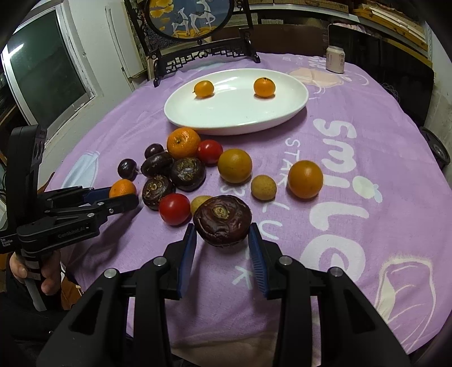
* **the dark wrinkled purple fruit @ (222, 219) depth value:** 11.3 cm
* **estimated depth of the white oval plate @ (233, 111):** 27.8 cm
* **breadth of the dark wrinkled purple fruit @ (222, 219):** 3.9 cm
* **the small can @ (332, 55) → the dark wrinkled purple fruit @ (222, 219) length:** 59.4 cm
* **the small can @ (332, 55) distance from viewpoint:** 34.9 cm
